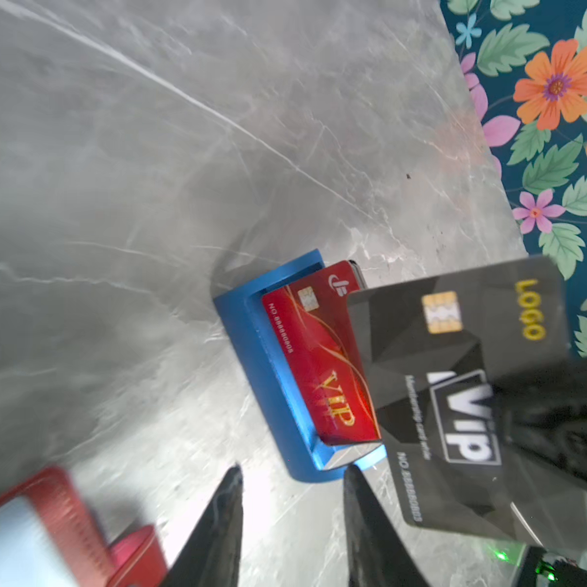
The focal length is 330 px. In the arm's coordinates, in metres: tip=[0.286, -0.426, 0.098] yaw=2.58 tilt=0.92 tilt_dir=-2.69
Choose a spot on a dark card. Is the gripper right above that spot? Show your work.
Dark card: pixel (455, 346)
Going straight down, the gripper lands at: (208, 444)
Gap right in the picture ≈ 0.029 m
Gap up in the picture ≈ 0.033 m
Picture right, in the arm's axes = (cos(yaw), sin(yaw)) = (cos(2.58), sin(2.58)) = (-0.846, 0.533)
Picture up, in the arm's axes = (-sin(yaw), cos(yaw)) = (-0.533, -0.846)
Move = gap right * picture right + gap up * picture up = 0.029 * (-0.846, 0.533) + 0.033 * (-0.533, -0.846) = (-0.042, -0.012) m
New position = tip + move = (0.286, -0.426) + (-0.042, -0.012) = (0.244, -0.438) m
Length of the move = sqrt((-0.042)^2 + (-0.012)^2) = 0.044 m
Lined up (within 0.02 m)? 0.044 >= 0.02, so no
